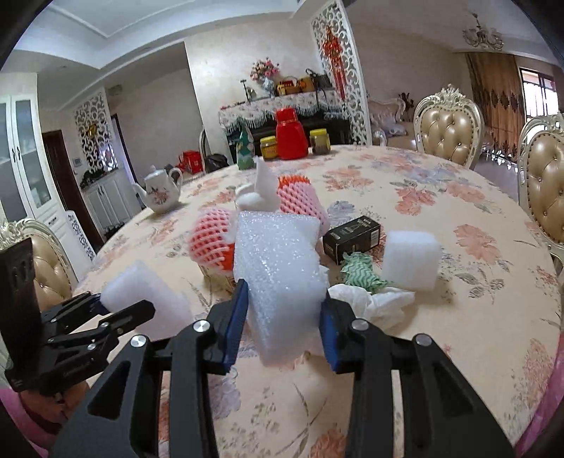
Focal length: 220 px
How distant is the black box at (353,238) from the green patterned wrapper at (360,270)?
approx 6.6cm
Measured from the camera, is the green patterned wrapper at (360,270) farther than the black box at (353,238)? True or false?
False
How far does the camera sit from the spot at pixel (146,208)?
82.0cm or so.
Determine whether the spot at pixel (375,86) or the spot at pixel (433,273) is closer to the camera.
The spot at pixel (433,273).
Estimate the camera's range to the spot at pixel (271,122).
I'd say 244.2cm.
Find the depth of the spot at pixel (209,146).
Approximately 267.6cm.
